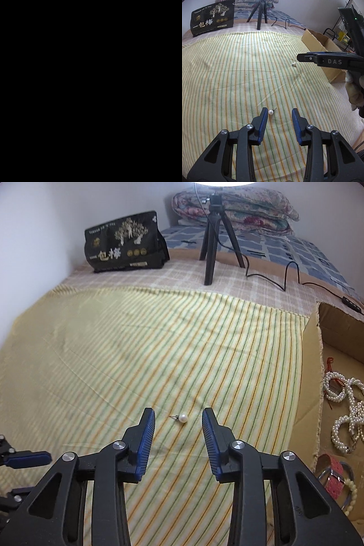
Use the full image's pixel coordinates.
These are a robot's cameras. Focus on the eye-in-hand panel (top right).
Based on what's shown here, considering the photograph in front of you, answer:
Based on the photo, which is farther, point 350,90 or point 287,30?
point 287,30

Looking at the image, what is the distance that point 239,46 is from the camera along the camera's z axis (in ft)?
0.713

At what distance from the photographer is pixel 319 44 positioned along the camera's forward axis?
0.226 meters

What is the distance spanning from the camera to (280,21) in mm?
452

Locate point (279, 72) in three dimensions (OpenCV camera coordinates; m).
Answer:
(0.015, -0.042, 0.194)

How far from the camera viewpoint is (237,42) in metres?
0.226

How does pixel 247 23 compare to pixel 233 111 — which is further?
pixel 247 23

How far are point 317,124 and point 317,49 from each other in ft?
0.801

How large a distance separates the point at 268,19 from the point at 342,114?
75.0 centimetres

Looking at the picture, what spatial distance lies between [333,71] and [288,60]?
5.53 inches

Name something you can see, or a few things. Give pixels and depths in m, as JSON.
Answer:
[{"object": "striped yellow cloth", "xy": [223, 84], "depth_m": 0.150}, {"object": "pearl stud earring", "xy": [270, 112], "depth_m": 0.142}]

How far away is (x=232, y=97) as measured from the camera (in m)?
0.143

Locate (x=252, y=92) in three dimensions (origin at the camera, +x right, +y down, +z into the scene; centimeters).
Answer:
(-3.7, 0.3, 15.7)

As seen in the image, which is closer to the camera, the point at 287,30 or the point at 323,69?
the point at 323,69

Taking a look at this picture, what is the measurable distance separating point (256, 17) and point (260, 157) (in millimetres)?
784

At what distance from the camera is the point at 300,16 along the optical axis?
121.3cm

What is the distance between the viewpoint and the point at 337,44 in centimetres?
174.3

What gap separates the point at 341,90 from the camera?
221 mm
